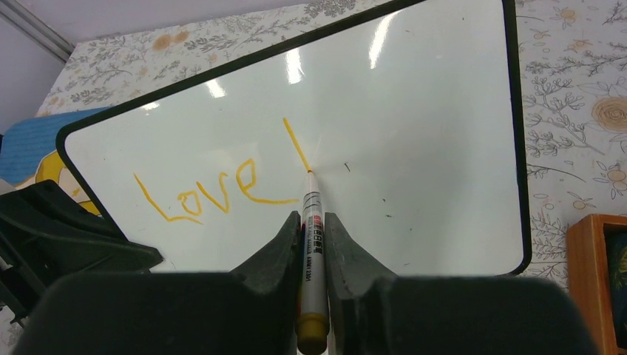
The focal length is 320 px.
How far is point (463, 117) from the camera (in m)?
0.189
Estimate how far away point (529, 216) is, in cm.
21.4
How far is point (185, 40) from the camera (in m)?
0.551
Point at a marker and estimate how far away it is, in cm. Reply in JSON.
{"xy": [312, 322], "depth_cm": 8.3}
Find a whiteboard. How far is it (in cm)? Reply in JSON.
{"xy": [388, 92], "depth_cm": 18.5}
